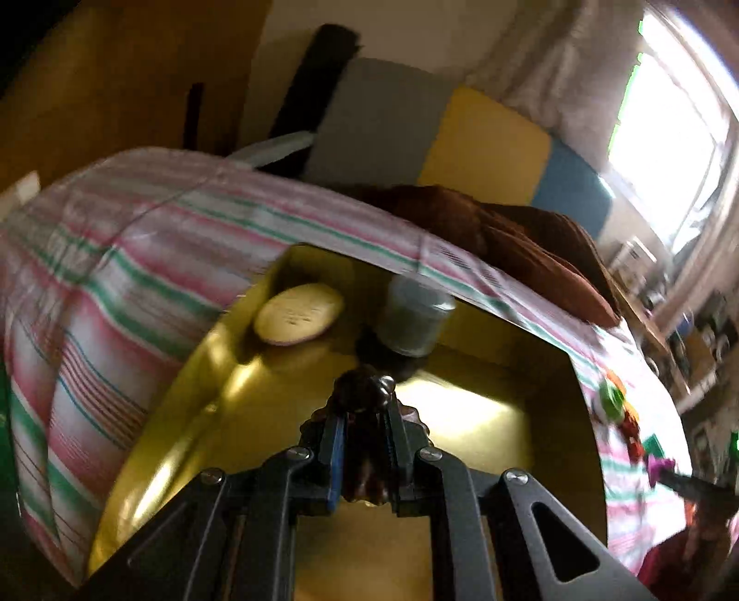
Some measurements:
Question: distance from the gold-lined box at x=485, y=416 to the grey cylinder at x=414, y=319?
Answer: 109 mm

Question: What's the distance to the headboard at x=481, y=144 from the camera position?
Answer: 736 mm

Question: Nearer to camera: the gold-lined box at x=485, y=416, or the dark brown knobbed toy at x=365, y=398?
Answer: the dark brown knobbed toy

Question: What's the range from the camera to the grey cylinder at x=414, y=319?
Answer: 187 mm

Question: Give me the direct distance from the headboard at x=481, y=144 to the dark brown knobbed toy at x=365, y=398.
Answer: 954 mm

